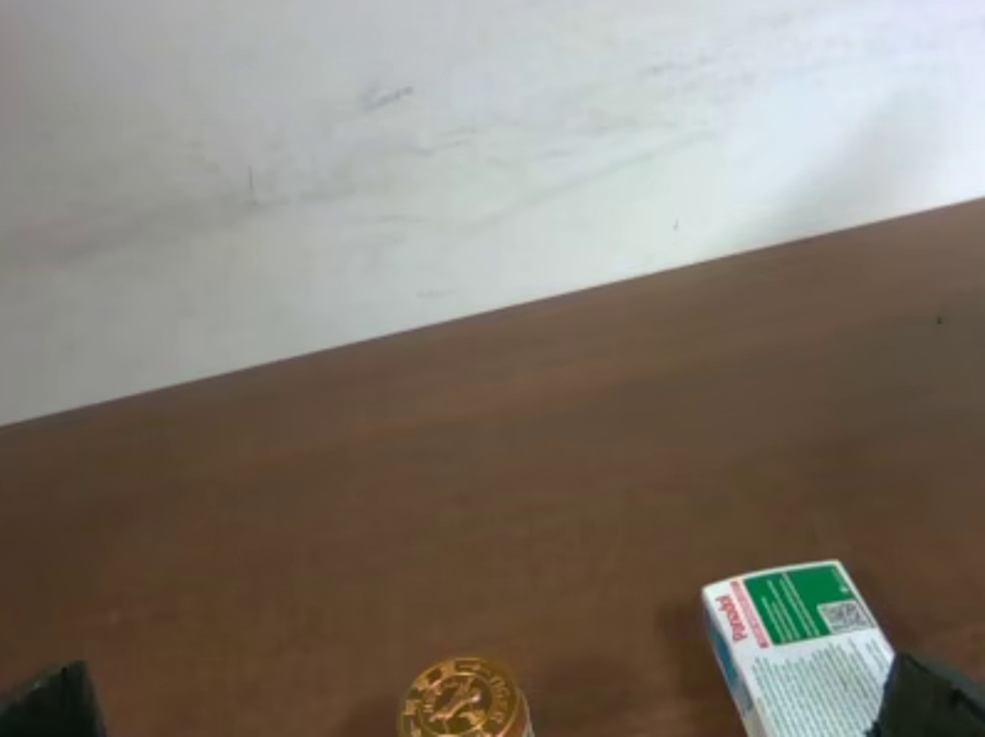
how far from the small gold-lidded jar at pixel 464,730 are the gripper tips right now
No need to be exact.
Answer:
approximately 15 cm
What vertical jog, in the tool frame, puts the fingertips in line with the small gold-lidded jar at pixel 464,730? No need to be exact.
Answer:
down 11 cm
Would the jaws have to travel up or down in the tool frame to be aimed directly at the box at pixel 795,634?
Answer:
down
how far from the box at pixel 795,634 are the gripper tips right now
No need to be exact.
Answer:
approximately 20 cm
